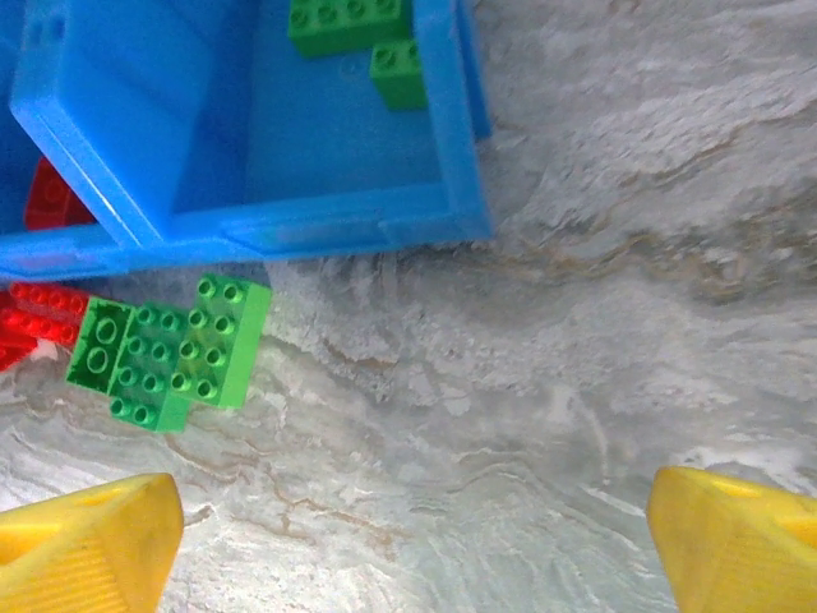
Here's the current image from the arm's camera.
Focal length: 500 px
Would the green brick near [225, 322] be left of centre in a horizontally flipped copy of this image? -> No
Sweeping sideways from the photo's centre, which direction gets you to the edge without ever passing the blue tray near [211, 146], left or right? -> Right
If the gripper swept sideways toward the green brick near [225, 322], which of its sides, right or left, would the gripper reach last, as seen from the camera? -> Left
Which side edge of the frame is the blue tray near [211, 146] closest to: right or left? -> Left
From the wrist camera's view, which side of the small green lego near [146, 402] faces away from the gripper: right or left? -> Left
